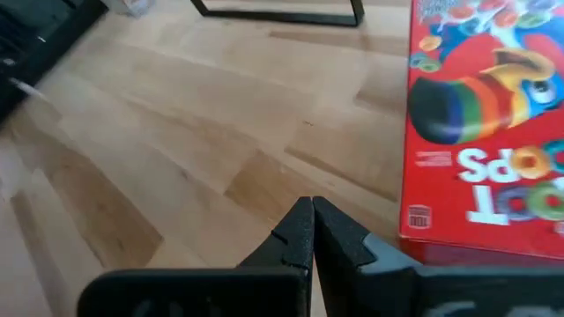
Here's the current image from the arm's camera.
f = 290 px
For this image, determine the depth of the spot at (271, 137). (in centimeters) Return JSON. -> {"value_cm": 19.3}
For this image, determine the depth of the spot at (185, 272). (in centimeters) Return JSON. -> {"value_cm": 3.5}
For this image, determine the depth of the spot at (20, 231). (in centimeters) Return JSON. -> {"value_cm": 26.7}
